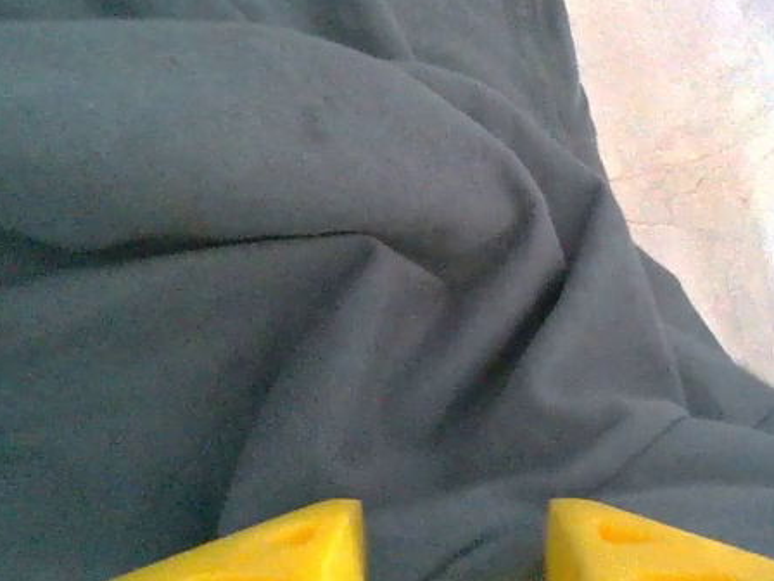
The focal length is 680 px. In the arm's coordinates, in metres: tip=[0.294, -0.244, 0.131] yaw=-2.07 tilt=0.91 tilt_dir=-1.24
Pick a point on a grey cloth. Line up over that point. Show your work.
Grey cloth: pixel (270, 242)
Spot straight below the gripper: (256, 489)
Error right in the image ~ 0.001 m
Error up in the image ~ 0.052 m
Image right, in the arm's axes = (cos(yaw), sin(yaw)) = (cos(-2.07), sin(-2.07)) = (-0.479, -0.878)
Image up, in the arm's axes = (-sin(yaw), cos(yaw)) = (0.878, -0.479)
Move = error right * image right + error up * image up = 0.001 * (-0.479, -0.878) + 0.052 * (0.878, -0.479) = (0.045, -0.026) m
New position = tip + move = (0.294, -0.244) + (0.045, -0.026) = (0.339, -0.270) m
Distance to move = sqrt(0.045**2 + (-0.026)**2) = 0.052 m
Already lined up (within 0.02 m)? 0.052 >= 0.02, so no
